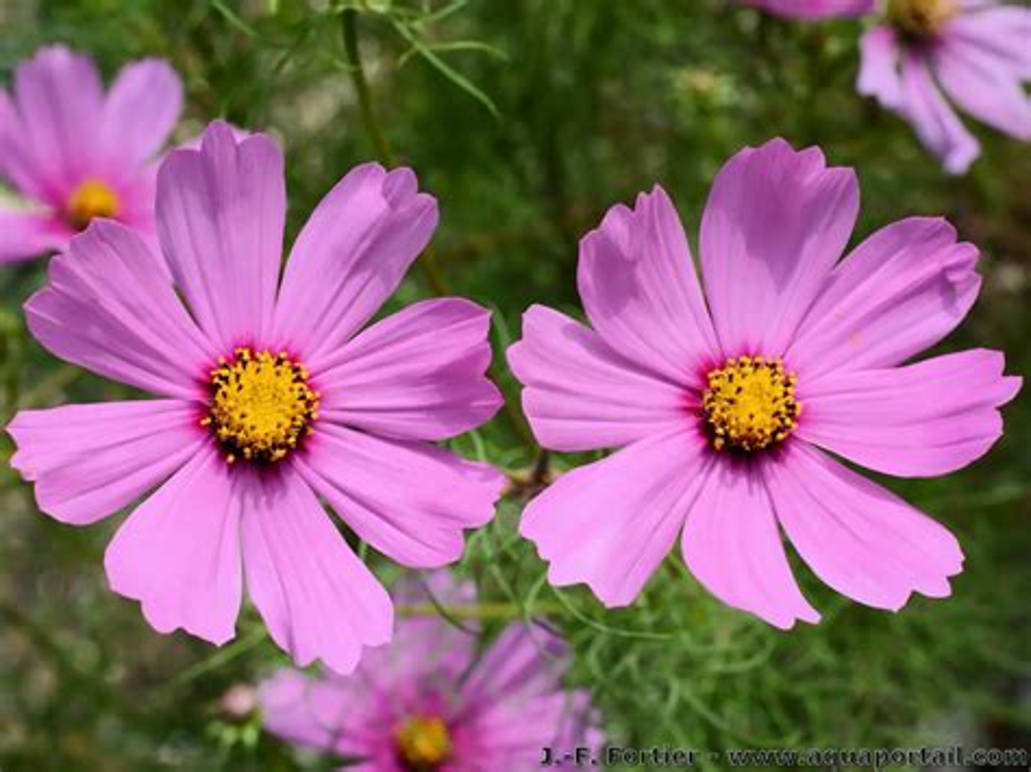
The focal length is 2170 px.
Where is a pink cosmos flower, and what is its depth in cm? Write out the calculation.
Location: (262, 403)
Endpoints: (205, 133), (327, 664)
Apparent size = sqrt((327 - 205)**2 + (664 - 133)**2) = 545 px
True size ~ 7.3 cm
Distance = focal length * true size / apparent size = 2170 * 7.3 / 545 = 29.1 cm
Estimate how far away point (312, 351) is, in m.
0.303
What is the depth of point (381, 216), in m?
0.292
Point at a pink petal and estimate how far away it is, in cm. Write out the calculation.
Location: (225, 231)
Endpoints: (218, 122), (231, 351)
Apparent size = sqrt((231 - 218)**2 + (351 - 122)**2) = 229 px
True size ~ 3.1 cm
Distance = focal length * true size / apparent size = 2170 * 3.1 / 229 = 29.4 cm
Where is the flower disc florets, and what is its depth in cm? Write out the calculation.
Location: (259, 405)
Endpoints: (255, 459), (264, 351)
Apparent size = sqrt((264 - 255)**2 + (459 - 351)**2) = 108 px
True size ~ 1.5 cm
Distance = focal length * true size / apparent size = 2170 * 1.5 / 108 = 30.1 cm
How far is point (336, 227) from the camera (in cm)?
29.5
